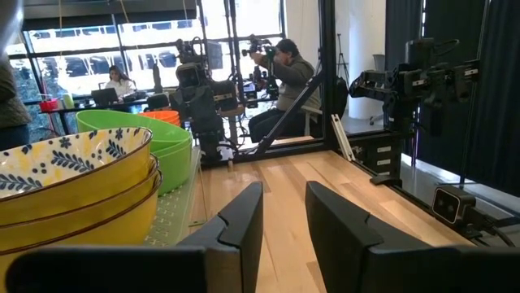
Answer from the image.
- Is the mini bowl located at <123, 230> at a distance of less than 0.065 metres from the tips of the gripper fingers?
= no
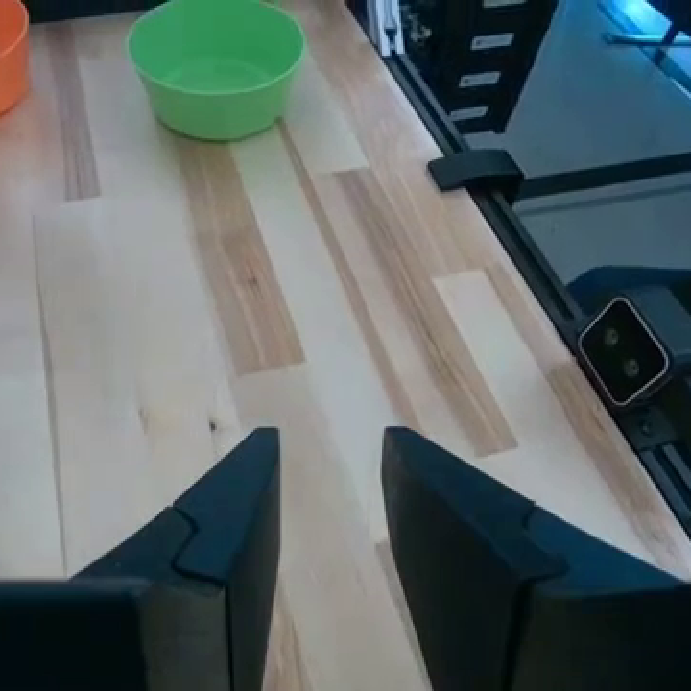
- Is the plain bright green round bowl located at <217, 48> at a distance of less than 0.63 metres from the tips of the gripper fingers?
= yes
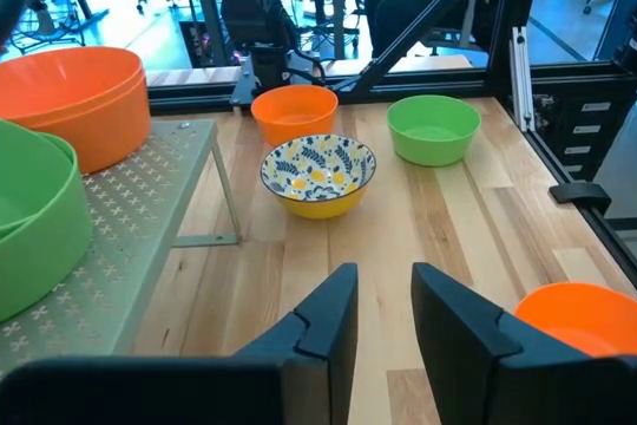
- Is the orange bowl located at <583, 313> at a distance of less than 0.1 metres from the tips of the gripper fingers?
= no
